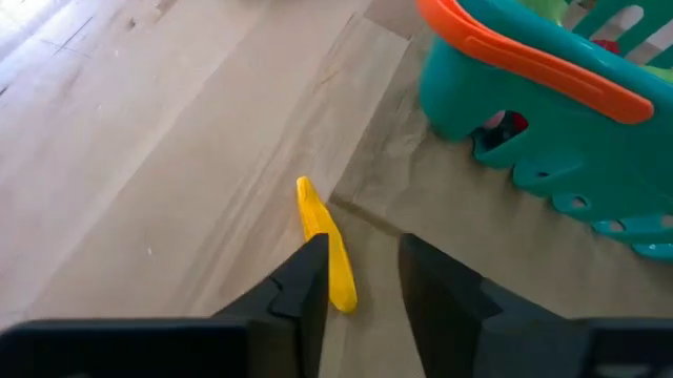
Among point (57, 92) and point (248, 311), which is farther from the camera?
point (57, 92)

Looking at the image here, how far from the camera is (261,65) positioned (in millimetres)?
189

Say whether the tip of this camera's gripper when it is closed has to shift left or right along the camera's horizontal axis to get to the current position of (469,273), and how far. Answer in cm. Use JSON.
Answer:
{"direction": "right", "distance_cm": 2.0}

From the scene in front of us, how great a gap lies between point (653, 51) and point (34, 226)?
356 millimetres

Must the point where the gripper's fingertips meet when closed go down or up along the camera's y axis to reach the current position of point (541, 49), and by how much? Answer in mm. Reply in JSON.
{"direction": "up", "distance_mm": 63}

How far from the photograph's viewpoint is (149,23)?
0.606 ft

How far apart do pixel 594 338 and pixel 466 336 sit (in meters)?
0.029

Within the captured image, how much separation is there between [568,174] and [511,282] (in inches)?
2.45

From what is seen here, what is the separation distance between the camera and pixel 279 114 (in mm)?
183

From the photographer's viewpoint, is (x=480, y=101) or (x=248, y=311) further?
(x=480, y=101)

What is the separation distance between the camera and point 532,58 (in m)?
0.103

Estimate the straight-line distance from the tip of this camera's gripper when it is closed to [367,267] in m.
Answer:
0.060

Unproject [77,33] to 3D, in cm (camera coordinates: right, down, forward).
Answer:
(-13.6, -8.3, 17.6)

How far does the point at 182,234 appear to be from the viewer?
15.5cm

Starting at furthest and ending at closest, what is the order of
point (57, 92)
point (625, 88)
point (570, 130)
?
point (57, 92)
point (570, 130)
point (625, 88)

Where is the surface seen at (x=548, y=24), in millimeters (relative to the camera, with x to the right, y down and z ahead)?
(63, -50, 101)

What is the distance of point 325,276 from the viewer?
0.088 meters

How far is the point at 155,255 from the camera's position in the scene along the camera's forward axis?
0.494 feet

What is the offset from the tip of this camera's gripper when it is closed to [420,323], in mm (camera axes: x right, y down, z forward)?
(11, 15, -23)

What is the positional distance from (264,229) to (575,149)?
0.138 metres

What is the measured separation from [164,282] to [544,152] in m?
0.177

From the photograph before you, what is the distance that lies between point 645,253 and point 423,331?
0.593 ft

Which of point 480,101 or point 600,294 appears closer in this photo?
point 480,101

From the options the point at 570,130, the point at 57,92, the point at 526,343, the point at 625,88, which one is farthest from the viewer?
the point at 57,92

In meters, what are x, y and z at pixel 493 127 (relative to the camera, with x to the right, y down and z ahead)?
(0.086, -0.036, 0.189)

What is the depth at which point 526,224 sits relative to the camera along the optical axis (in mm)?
189

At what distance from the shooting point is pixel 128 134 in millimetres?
165
